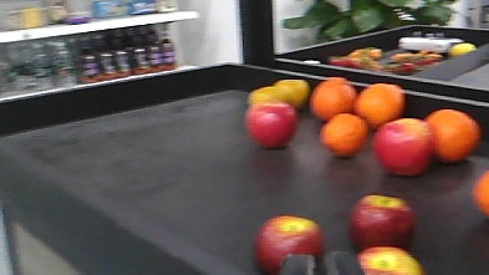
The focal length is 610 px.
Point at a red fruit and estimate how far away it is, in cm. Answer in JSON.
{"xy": [382, 220], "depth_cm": 68.6}
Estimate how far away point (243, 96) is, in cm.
159.7
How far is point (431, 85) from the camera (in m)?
1.341
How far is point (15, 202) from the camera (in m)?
0.978
